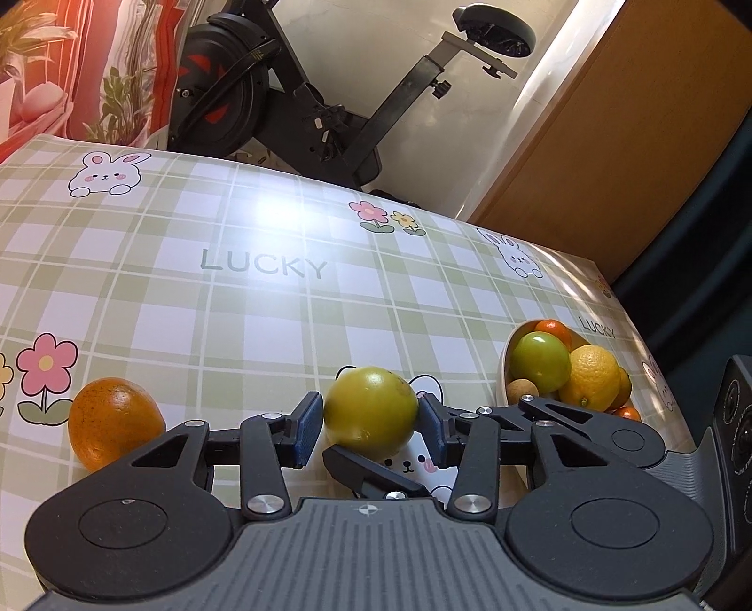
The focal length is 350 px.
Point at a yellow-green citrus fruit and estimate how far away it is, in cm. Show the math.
Position in the image: (370, 411)
Edges: (325, 395), (414, 427)
Size in the image = sqrt((414 - 325)**2 + (427 - 395)**2) = 95 px
Real size ~ 3.9 cm
Distance = focal length * real size / size in the image = 350 * 3.9 / 95 = 14.4 cm
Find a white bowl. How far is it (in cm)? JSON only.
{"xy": [505, 372], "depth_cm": 22.9}
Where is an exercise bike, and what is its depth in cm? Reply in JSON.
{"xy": [301, 94], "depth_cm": 61.9}
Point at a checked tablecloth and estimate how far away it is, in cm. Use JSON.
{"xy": [263, 301], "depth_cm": 21.0}
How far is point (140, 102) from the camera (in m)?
0.588
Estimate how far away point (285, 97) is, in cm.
81.0
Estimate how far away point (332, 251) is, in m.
0.267
